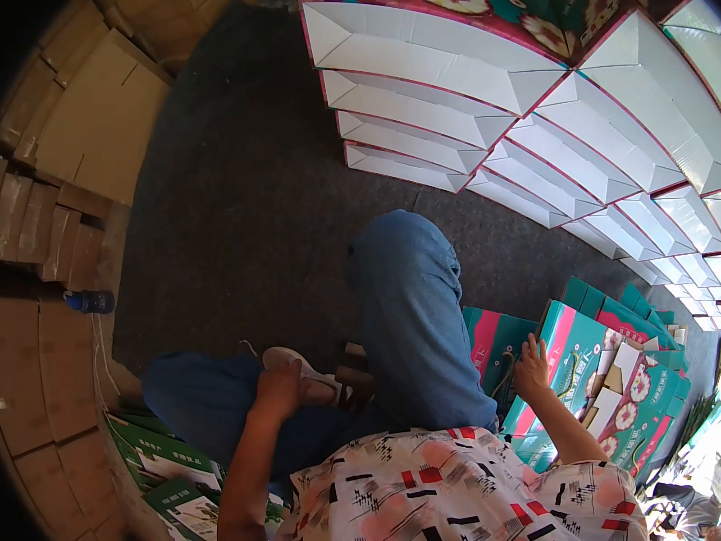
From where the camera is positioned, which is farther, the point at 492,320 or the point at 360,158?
the point at 360,158

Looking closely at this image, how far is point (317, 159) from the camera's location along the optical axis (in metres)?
0.743

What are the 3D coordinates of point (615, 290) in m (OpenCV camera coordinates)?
(0.890, 0.058, 0.662)

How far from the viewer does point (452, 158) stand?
0.562m

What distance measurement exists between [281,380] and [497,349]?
1.642 ft

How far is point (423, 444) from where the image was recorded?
262 millimetres

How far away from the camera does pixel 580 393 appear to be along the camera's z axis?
489mm

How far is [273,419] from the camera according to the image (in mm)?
347

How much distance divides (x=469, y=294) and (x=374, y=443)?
1.689 ft

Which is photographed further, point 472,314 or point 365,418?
point 472,314

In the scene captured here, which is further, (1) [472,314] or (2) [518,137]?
(1) [472,314]

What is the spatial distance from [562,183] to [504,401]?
553 millimetres

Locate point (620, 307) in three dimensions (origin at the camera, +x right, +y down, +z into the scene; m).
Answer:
(0.745, 0.099, 0.531)

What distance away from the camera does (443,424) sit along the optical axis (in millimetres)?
317

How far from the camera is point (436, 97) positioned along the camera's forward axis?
1.267ft

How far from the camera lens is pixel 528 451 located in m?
0.488

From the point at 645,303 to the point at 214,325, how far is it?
50.43 inches

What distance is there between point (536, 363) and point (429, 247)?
39.3cm

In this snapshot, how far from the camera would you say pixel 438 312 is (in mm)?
261

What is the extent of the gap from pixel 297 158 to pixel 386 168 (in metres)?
0.259

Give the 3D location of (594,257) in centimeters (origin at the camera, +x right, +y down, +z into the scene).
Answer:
(79.5, -5.6, 70.1)
